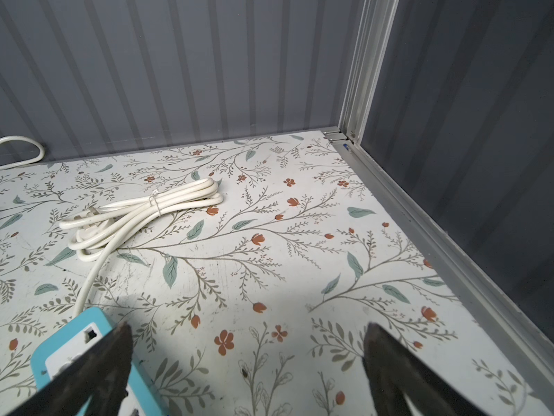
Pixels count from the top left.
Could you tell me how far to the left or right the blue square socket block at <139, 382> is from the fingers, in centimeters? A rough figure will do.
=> Roughly 7 centimeters to the left for the blue square socket block at <139, 382>.
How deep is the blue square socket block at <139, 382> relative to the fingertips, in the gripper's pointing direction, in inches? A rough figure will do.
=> The blue square socket block at <139, 382>: 1 inch.
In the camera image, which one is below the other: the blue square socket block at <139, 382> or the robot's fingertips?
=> The blue square socket block at <139, 382> appears below the robot's fingertips in the camera image.
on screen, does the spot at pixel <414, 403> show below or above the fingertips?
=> The spot at pixel <414, 403> appears below the fingertips in the picture.
